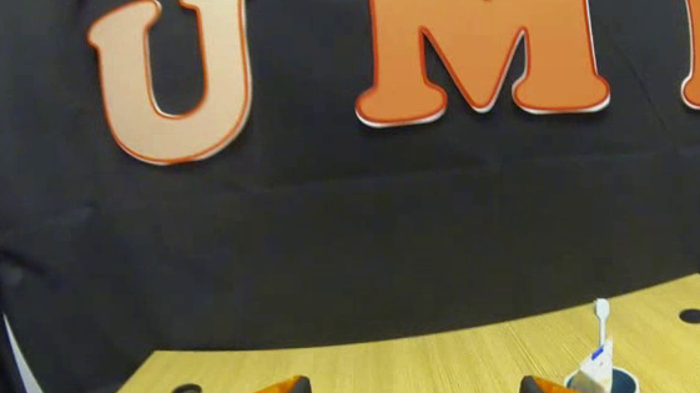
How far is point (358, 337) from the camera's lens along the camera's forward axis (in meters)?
0.59

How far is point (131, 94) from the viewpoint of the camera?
1.619ft

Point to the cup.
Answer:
(620,391)

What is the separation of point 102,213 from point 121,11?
0.35m

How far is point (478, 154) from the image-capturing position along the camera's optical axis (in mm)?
496

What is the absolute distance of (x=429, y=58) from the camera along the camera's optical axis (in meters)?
0.46

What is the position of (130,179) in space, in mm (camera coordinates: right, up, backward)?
(-331, 32, -534)

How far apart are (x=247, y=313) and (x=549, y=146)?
1.728 feet

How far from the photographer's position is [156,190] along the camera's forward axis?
538mm

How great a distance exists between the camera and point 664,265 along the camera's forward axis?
52.4 centimetres

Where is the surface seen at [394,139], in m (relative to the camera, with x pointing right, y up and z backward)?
(0.056, 0.083, -0.498)

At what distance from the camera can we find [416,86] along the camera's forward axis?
0.47 metres

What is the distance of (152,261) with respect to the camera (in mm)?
569

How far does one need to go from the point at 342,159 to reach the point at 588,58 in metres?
0.37

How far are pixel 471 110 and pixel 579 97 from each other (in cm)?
15.2
